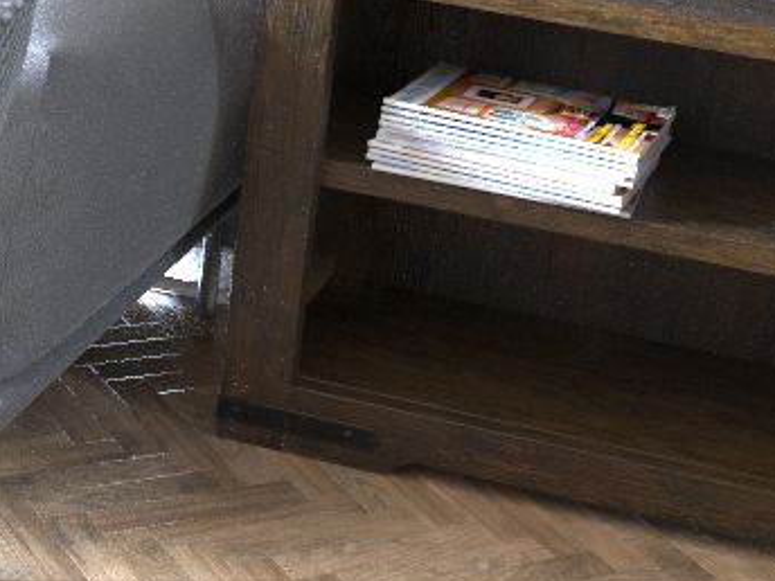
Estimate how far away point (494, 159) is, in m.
2.39
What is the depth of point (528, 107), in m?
2.37
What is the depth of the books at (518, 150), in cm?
238.3
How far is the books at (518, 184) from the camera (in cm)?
240.0
